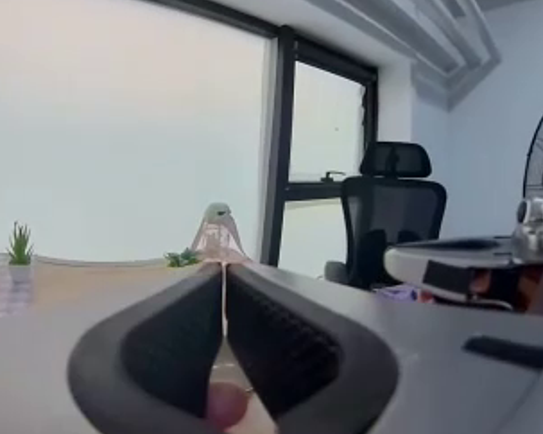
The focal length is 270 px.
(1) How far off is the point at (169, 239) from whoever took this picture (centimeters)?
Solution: 117.8 cm
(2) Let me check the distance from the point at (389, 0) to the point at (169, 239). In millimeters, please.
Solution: 1767 mm
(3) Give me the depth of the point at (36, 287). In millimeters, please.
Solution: 496 mm
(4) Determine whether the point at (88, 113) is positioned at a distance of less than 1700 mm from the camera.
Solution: yes
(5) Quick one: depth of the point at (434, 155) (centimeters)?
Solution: 214.9 cm
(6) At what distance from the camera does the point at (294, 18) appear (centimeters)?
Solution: 111.3 cm
